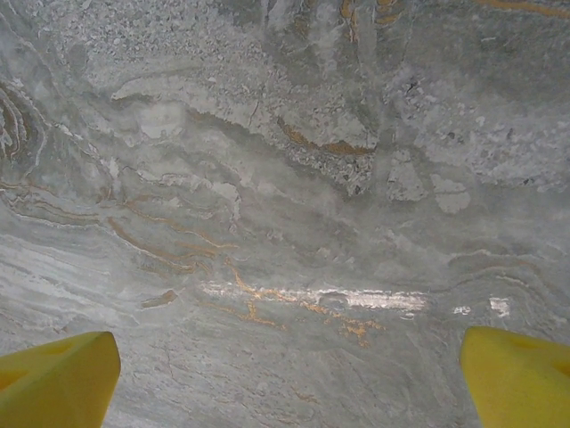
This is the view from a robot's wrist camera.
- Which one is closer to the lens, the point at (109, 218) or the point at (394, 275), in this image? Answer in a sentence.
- That would be the point at (394, 275).
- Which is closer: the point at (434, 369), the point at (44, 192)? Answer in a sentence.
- That's the point at (434, 369).
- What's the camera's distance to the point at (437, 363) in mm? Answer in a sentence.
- The depth is 148 millimetres.
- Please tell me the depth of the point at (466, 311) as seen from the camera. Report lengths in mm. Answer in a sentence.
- Its depth is about 139 millimetres.
